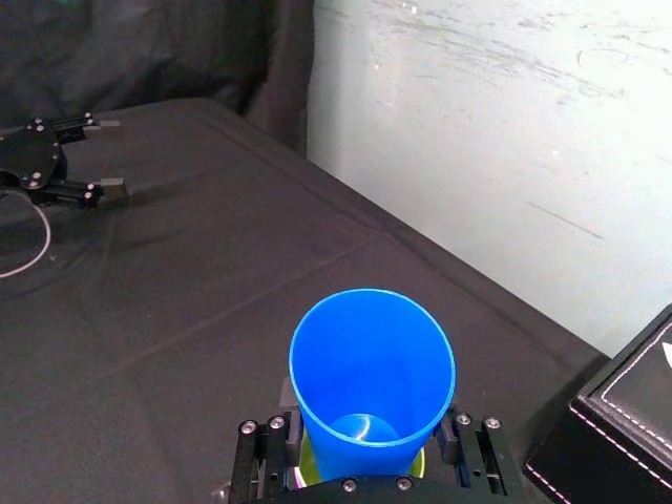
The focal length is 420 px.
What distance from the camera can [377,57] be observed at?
0.817 metres

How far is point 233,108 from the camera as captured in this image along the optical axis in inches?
35.41

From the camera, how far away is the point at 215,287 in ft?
1.377

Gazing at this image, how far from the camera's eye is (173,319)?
1.259ft

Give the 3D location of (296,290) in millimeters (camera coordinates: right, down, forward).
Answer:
(-44, 32, 421)

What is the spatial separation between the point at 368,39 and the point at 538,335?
2.247ft

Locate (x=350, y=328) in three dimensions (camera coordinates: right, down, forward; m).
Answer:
(0.004, 0.030, 0.176)

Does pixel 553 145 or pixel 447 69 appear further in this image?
pixel 447 69

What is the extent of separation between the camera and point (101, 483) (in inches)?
10.68

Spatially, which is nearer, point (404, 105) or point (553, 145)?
point (553, 145)

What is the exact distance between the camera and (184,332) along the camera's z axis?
1.224 ft

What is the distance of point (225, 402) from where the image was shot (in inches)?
12.60

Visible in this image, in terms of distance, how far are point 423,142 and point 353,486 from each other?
2.474 ft

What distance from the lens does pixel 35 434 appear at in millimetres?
296

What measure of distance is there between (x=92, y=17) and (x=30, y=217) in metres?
0.405

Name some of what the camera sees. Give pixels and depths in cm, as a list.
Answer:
- blue cup (372, 366): 18.6 cm

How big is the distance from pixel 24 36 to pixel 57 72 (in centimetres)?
6.2

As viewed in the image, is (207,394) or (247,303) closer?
(207,394)
